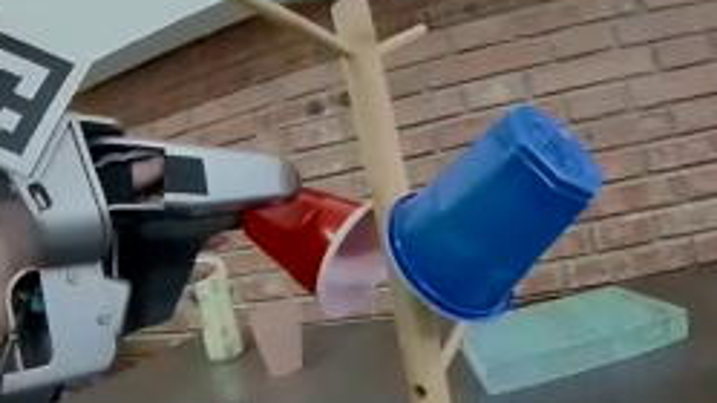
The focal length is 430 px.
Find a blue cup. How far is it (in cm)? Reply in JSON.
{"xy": [473, 234], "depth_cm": 16.9}
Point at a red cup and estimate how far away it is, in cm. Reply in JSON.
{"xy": [326, 237], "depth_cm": 22.4}
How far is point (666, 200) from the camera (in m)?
0.676
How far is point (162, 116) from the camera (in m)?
1.010
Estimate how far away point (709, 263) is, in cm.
64.5
